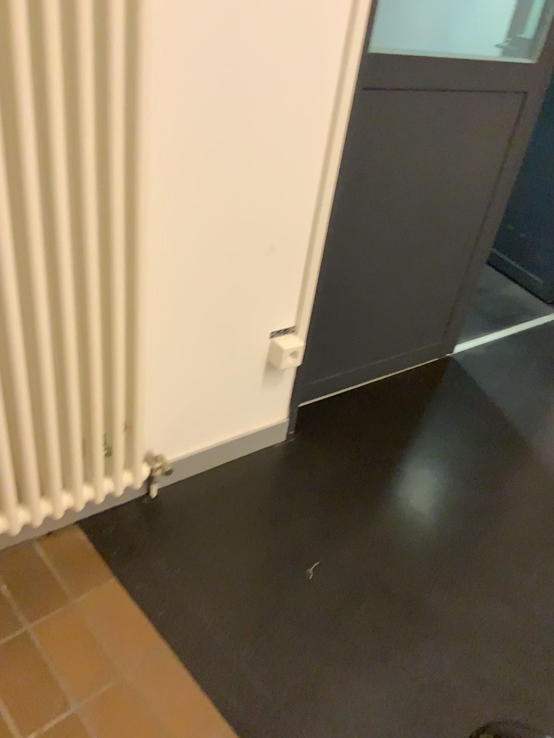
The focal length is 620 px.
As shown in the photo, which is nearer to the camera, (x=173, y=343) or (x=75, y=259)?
(x=75, y=259)

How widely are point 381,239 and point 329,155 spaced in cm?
49

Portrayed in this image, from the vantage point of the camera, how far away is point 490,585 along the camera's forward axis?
1514mm

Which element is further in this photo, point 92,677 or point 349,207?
point 349,207

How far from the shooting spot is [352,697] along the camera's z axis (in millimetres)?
1229

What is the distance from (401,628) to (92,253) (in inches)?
40.5

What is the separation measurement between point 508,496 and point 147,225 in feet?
4.22

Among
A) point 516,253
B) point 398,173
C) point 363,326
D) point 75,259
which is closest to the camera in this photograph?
point 75,259

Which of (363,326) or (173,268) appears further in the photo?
(363,326)

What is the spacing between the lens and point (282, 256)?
4.83 feet

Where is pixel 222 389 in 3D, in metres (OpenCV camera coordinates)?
(-0.15, 0.06, 1.60)

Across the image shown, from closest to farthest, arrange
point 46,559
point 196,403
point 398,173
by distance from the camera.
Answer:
point 46,559 < point 196,403 < point 398,173

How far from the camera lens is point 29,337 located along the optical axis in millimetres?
1114

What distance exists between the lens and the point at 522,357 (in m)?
2.48

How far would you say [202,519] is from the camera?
156cm

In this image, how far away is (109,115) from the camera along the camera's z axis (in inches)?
38.0

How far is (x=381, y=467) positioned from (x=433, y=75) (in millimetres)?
1077

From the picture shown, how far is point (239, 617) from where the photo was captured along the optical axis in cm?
135

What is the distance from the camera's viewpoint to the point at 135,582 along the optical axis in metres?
1.39

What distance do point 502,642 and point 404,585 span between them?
24 cm

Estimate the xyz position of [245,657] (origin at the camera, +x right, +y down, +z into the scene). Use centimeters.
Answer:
(-7, 60, 127)

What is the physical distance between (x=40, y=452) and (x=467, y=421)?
140cm

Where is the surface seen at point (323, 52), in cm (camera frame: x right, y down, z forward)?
(9, -63, 124)
